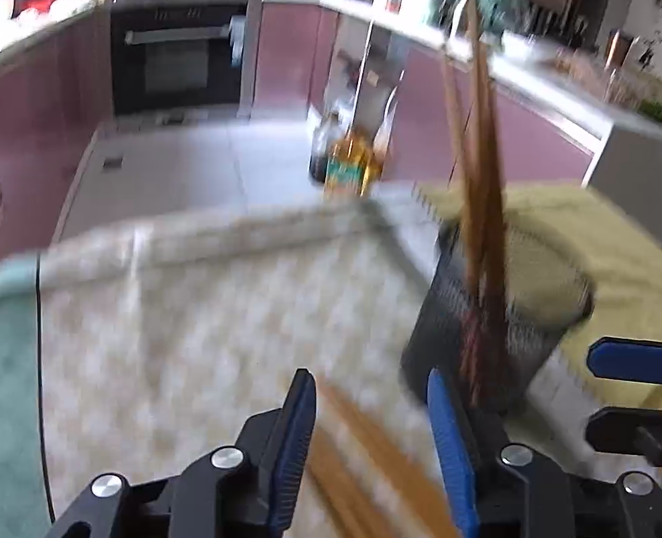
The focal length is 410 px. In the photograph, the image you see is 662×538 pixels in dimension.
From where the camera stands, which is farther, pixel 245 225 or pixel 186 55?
pixel 186 55

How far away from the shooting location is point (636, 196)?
2.452 ft

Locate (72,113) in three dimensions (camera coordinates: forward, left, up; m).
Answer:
(1.522, 1.196, 0.703)

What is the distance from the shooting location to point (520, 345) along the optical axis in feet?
0.57

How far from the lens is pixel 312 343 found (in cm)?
26.5

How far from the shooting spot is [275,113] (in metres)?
2.36

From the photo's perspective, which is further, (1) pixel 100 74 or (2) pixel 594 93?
(1) pixel 100 74

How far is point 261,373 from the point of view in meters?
0.24

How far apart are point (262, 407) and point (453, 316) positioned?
0.388ft

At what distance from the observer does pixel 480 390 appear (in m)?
0.20

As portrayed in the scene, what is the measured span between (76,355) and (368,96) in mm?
1687

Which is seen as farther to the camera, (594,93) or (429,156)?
(429,156)

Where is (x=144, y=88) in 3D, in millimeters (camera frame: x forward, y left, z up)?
(1977, 1056, 991)

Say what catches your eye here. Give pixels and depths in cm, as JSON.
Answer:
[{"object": "oven", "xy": [181, 54], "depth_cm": 191.8}]

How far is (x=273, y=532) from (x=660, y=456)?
115 millimetres

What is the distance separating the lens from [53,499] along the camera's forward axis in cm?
15.6

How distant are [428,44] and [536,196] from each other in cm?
90.3

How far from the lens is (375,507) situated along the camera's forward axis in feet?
0.61
